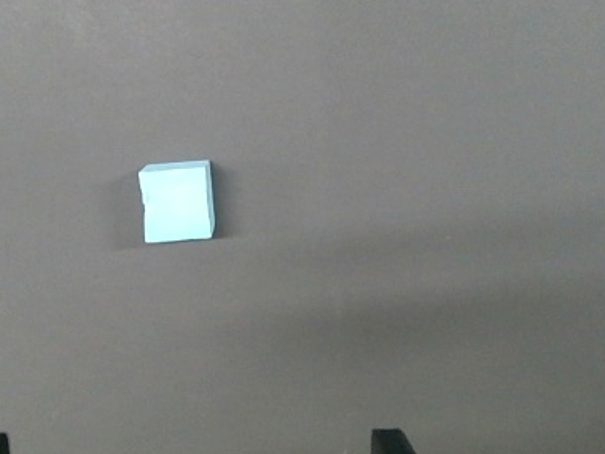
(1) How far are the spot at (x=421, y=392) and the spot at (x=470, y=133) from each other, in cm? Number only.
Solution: 26.4
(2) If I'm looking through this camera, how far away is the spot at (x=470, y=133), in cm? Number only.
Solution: 59.4
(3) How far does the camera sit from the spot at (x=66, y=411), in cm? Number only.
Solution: 61.4
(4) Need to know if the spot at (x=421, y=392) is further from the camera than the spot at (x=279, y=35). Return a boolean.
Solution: True
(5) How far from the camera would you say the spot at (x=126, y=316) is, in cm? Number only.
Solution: 59.9
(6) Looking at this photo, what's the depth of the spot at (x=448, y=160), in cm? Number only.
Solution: 59.7
